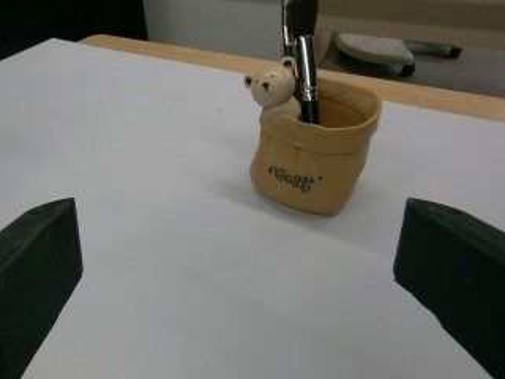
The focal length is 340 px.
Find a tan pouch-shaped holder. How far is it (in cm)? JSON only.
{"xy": [310, 157], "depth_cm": 22.0}
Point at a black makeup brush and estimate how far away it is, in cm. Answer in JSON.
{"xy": [303, 32], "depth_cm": 24.0}
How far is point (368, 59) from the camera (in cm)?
164.3
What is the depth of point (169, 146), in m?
0.337
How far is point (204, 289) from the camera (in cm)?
21.6
